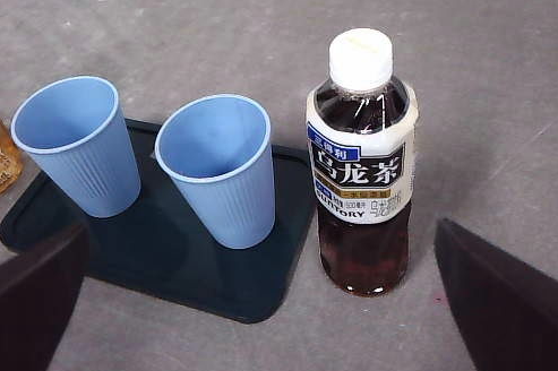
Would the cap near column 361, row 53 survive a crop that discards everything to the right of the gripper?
no
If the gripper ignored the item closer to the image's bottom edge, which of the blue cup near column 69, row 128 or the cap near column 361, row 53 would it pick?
the cap
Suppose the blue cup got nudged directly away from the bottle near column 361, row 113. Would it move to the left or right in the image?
left
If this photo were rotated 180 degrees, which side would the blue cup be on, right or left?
right
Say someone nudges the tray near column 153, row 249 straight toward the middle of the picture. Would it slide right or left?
right
